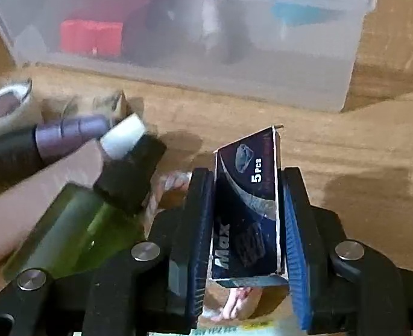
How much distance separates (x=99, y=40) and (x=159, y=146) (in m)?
0.10

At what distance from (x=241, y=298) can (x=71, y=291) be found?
0.250 ft

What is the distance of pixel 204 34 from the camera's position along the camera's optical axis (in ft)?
0.61

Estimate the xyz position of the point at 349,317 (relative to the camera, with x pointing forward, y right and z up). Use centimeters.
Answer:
(6.7, 2.7, -3.1)

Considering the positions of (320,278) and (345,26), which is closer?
(320,278)

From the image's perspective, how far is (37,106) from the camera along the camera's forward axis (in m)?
0.22

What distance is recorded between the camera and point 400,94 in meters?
0.20

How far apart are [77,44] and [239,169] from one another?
6.64 inches

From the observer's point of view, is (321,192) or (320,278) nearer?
(320,278)

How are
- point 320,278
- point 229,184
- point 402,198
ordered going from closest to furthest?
point 320,278 → point 229,184 → point 402,198

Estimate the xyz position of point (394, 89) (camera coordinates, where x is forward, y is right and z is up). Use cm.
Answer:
(20.4, 11.5, 4.5)

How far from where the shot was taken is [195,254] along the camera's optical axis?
0.08 meters

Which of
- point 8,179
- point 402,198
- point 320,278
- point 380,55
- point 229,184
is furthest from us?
point 380,55

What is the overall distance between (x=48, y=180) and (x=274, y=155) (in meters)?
0.12

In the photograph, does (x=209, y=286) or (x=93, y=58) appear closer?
(x=209, y=286)

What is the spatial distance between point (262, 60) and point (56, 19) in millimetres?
137

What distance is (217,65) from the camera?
0.665ft

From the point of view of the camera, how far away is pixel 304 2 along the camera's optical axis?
0.15 metres

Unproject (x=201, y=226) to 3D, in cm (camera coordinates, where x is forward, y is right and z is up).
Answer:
(9.0, -0.1, -1.4)

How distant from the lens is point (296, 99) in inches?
8.03

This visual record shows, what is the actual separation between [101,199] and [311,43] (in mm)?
119

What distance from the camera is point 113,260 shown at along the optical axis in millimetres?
80

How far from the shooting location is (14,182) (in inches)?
7.98
